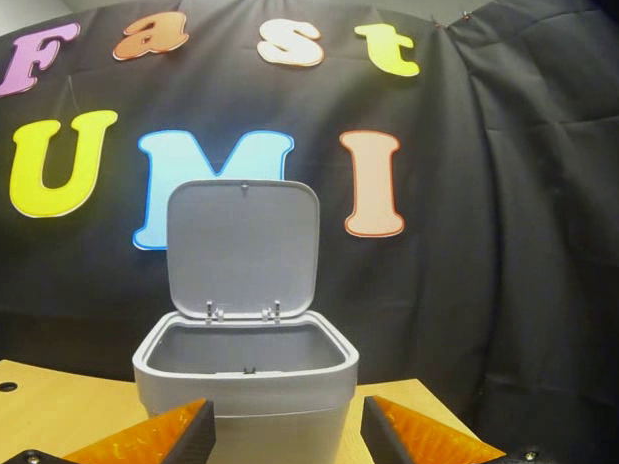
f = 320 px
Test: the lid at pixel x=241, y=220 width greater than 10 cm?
yes
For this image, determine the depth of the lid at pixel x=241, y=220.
39.4 cm
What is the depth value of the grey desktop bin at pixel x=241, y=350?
42.3 cm
